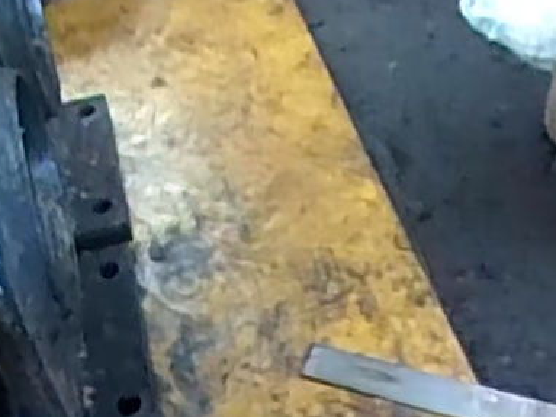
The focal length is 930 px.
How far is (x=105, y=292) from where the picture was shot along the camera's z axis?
82.6cm

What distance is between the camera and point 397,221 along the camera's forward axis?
904 mm

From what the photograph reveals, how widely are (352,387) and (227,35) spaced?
0.542 m

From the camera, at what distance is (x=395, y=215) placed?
2.973 ft

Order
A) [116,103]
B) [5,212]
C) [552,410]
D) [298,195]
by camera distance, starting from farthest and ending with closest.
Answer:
1. [116,103]
2. [298,195]
3. [552,410]
4. [5,212]

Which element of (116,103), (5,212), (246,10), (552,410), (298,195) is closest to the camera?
(5,212)

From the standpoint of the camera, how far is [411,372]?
0.771 meters

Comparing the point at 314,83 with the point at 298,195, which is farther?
the point at 314,83

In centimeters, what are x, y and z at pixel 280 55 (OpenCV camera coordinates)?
(0.4, -18.2, 111.3)

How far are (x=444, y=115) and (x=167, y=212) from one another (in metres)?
0.320

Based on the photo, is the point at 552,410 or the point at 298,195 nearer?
the point at 552,410

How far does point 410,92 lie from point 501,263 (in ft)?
0.871

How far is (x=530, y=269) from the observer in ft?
2.790

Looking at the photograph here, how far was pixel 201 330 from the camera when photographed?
815 millimetres

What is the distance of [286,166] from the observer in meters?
0.966

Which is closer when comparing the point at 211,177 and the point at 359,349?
the point at 359,349

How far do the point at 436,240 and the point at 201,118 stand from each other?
32.5cm

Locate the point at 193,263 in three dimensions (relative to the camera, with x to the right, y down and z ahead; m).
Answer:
(-0.080, 0.052, 0.875)

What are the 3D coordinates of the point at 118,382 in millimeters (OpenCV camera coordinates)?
(-132, 144, 764)

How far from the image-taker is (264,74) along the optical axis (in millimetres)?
1085

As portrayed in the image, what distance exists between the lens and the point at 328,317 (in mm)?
821

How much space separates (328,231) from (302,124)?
0.161m

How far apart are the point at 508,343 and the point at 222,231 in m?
0.292
